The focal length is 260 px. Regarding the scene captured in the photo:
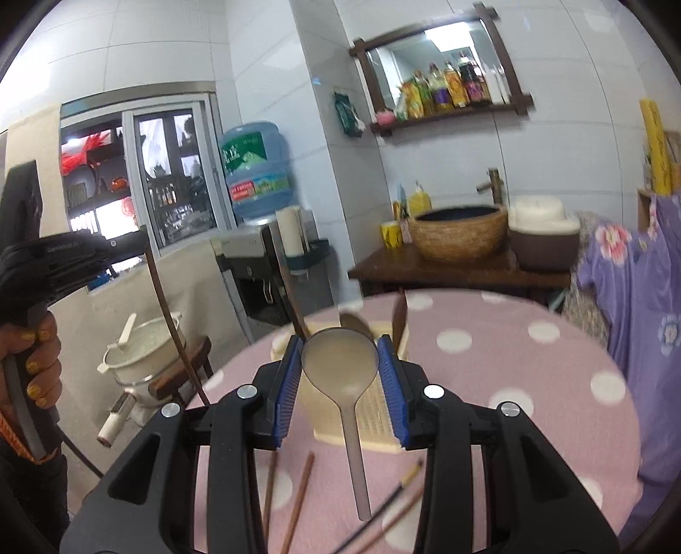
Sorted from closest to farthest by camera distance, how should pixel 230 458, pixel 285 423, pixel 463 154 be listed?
pixel 230 458 < pixel 285 423 < pixel 463 154

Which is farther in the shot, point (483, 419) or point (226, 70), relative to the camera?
point (226, 70)

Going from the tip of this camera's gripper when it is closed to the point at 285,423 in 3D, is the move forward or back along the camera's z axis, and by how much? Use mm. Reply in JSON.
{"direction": "back", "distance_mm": 54}

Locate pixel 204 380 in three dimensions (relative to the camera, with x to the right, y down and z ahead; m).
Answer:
(-0.398, 0.307, 0.652)

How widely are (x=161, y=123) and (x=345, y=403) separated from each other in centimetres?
135.8

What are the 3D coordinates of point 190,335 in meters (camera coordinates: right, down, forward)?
(-0.639, 0.253, 0.969)

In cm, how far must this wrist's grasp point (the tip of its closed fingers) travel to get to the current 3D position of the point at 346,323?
15.6

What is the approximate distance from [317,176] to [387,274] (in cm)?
47.6

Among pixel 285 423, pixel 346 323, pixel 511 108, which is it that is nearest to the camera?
pixel 285 423

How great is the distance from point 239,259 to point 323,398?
86.6cm

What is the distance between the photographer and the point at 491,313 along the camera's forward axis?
1.617 feet

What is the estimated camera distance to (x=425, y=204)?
112.3 cm

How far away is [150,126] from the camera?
80.4 cm

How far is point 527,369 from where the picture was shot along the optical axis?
1.042ft

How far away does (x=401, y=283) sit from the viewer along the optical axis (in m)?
0.928

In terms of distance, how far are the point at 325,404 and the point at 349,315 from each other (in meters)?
0.107

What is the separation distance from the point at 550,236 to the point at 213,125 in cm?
139.8

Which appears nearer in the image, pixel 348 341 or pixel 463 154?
pixel 348 341

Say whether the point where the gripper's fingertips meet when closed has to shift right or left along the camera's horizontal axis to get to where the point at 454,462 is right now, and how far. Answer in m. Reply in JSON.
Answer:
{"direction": "right", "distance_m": 0.026}

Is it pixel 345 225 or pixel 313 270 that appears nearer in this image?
pixel 345 225

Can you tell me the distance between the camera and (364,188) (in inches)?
43.20

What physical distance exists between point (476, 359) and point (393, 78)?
1.248 metres

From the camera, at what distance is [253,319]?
115.6cm

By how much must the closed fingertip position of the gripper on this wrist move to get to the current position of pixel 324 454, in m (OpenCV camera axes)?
(-0.021, 0.200, 0.159)

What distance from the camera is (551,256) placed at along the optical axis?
52.8 centimetres

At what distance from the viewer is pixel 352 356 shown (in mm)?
129

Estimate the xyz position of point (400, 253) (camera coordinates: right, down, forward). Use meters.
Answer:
(0.248, -0.090, 1.047)
